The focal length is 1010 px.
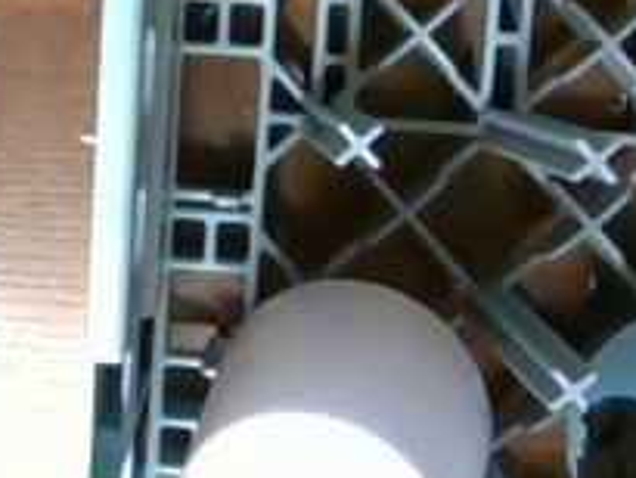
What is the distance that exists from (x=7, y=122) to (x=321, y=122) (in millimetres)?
101

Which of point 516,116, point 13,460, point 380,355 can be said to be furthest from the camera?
point 13,460

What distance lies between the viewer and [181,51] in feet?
0.982

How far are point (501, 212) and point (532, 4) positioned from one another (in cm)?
6.4

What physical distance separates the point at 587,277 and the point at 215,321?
0.115 metres

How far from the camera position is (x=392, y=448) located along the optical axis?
0.696 ft

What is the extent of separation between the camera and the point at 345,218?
325mm

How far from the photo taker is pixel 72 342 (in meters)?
0.333

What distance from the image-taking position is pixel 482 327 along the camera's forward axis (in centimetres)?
31.9

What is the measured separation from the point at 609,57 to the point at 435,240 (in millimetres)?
73

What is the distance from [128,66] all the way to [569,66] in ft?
0.482

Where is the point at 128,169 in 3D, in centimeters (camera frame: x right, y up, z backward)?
(-4.3, 1.6, -22.4)

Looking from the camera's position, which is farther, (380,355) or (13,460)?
(13,460)

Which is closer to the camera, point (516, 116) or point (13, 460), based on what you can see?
point (516, 116)

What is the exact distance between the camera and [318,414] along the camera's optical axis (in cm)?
21.3

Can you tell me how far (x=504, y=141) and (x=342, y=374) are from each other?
10.7 centimetres

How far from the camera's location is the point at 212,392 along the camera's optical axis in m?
0.241

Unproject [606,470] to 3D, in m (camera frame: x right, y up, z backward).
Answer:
(0.025, -0.020, -0.100)

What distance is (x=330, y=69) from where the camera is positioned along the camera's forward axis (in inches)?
12.27

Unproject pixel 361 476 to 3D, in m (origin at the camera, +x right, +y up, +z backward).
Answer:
(0.007, -0.046, -0.212)

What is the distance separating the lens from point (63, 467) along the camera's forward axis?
341 millimetres

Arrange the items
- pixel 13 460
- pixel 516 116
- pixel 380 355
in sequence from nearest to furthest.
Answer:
pixel 380 355
pixel 516 116
pixel 13 460
